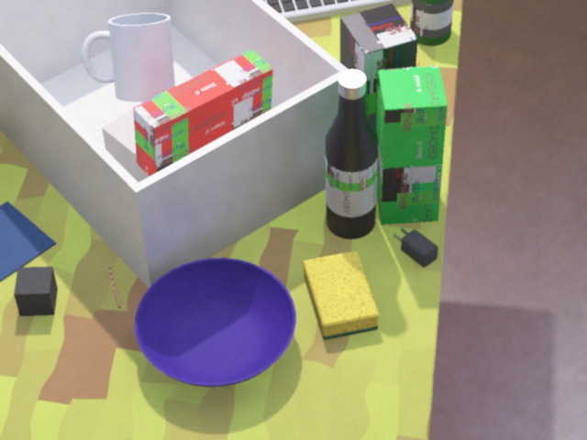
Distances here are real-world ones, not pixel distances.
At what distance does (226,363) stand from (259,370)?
5.1 cm

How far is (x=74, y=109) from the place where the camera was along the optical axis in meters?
1.818

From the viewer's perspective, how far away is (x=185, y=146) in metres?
1.602

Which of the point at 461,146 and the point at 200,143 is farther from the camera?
the point at 461,146

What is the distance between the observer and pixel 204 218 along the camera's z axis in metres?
1.590

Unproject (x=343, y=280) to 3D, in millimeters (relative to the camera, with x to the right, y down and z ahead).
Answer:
(57, 69, 1578)

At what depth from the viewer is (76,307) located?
159.8 centimetres

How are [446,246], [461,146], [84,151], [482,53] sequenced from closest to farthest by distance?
[84,151] → [446,246] → [461,146] → [482,53]

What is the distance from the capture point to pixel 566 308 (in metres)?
2.454

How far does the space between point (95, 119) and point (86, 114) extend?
0.017 m

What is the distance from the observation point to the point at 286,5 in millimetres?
1928

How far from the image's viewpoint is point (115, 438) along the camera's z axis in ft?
4.844

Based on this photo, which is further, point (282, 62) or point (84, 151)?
point (282, 62)

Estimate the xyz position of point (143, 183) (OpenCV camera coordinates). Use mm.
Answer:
(-162, -39, 1492)

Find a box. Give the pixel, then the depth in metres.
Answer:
[201,111], 1.579 metres

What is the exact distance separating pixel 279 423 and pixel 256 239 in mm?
265

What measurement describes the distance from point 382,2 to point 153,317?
0.630 metres

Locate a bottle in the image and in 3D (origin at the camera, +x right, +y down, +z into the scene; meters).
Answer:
[351, 162], at (0.066, -0.065, 1.561)

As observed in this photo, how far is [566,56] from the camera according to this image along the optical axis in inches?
114.31
